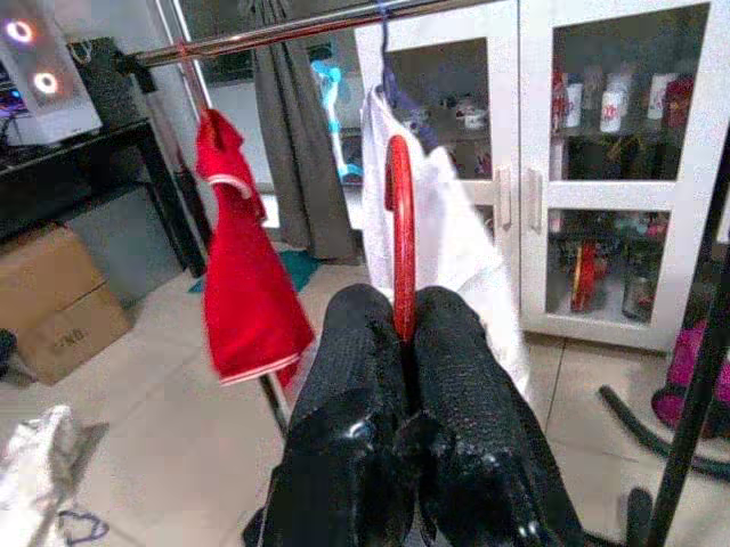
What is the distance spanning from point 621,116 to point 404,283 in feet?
3.290

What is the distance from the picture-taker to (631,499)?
2.685ft

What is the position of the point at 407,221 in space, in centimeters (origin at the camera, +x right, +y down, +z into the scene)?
(0.8, -0.9, 8.3)

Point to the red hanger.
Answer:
(398, 234)

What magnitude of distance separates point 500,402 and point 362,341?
0.023 meters

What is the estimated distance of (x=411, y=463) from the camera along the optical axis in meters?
0.063

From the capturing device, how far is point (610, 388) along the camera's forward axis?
102.4 centimetres

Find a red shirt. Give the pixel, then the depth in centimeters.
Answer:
(245, 286), 52.9 centimeters

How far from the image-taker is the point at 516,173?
992 millimetres

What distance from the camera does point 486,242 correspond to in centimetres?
35.1

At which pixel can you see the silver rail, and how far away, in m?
(286,27), 0.439 m

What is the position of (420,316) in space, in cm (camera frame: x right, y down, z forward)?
(1.0, 0.9, 8.4)

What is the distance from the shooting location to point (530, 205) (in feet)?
3.286

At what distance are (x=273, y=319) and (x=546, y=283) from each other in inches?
31.27

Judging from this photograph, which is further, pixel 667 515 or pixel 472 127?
pixel 472 127

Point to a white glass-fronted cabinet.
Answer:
[616, 171]

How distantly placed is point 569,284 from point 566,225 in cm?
17.3

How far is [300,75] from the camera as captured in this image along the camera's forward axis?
139.4cm

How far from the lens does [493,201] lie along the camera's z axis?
1.046 m

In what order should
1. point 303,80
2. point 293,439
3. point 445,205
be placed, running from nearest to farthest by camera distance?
point 293,439 → point 445,205 → point 303,80

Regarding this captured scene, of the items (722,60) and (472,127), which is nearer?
(722,60)
